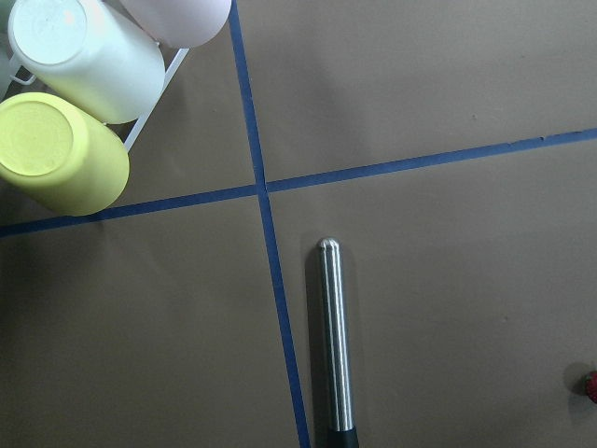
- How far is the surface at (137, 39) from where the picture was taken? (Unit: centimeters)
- 28.6cm
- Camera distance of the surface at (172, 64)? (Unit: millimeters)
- 387mm
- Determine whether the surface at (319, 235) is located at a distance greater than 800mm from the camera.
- no
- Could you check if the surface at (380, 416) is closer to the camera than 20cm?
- no
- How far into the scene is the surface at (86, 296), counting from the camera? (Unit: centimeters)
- 40.6cm
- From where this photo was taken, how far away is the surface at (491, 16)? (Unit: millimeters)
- 398mm
